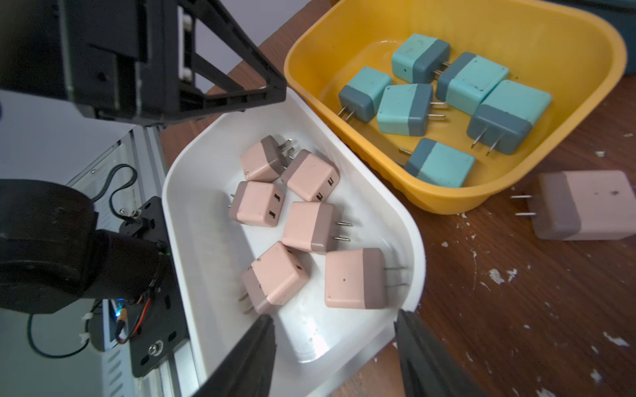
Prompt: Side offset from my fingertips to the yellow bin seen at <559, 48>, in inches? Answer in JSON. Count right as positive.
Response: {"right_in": 6.7}

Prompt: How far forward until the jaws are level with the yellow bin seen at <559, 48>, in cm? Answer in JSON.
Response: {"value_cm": 13.3}

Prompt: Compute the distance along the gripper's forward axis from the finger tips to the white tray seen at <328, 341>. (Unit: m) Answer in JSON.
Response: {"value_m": 0.054}

